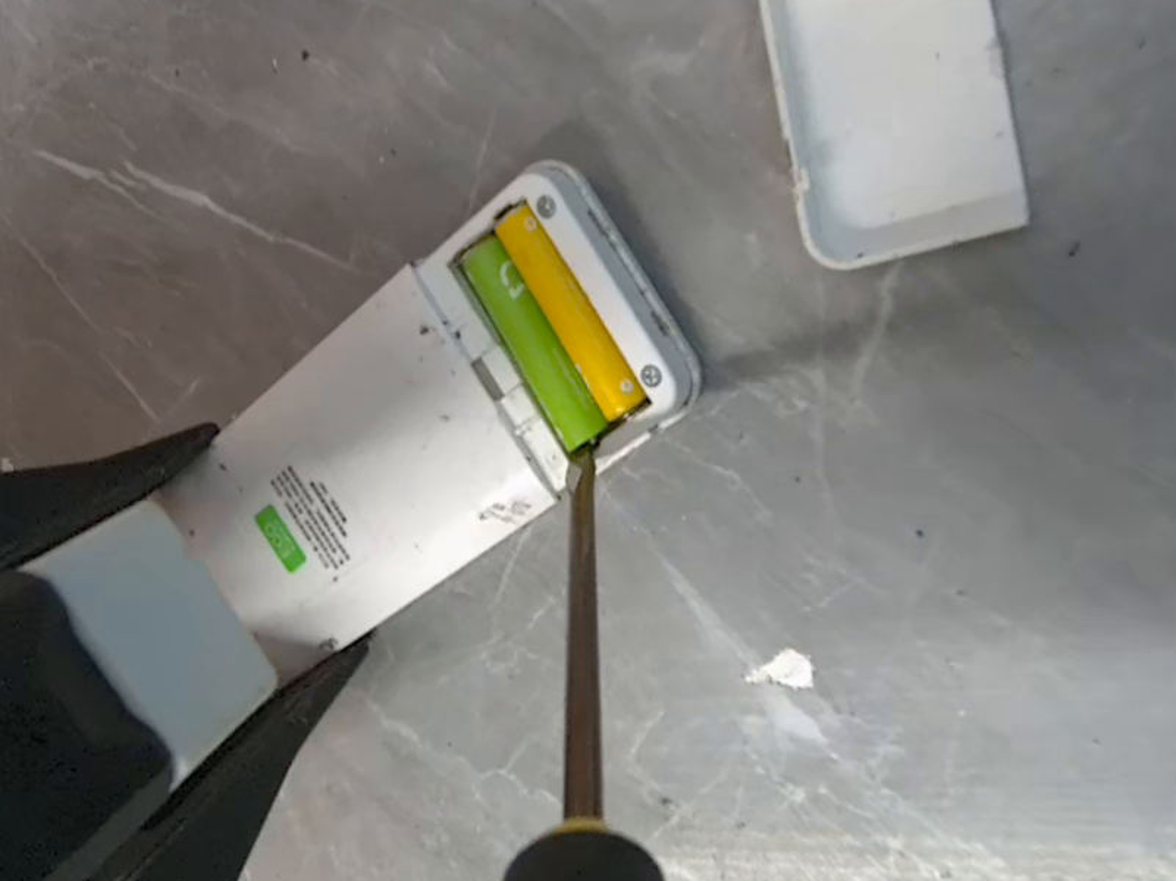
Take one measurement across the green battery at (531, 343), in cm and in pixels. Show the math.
True span: about 4.3 cm
Opposite edges: (472, 245), (590, 442)
Apparent span = sqrt((590 - 472)^2 + (442 - 245)^2) = 230 px
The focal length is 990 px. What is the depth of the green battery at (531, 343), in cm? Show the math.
Distance from the camera = focal length * true span / apparent span = 990 * 4.3 / 230 = 18.5 cm
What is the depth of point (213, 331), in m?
0.262
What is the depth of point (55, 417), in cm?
29.6
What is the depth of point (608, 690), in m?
0.213
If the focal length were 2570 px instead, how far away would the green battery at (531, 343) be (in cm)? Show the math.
Distance from the camera = focal length * true span / apparent span = 2570 * 4.3 / 230 = 48.0 cm
